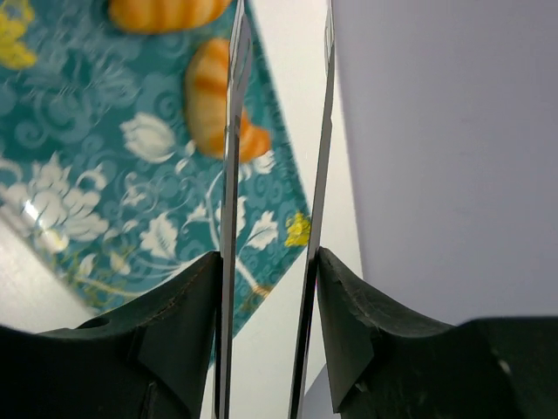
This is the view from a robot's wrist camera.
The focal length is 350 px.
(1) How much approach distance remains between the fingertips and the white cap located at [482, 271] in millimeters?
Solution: Can't see any white cap.
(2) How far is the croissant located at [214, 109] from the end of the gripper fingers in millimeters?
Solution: 176
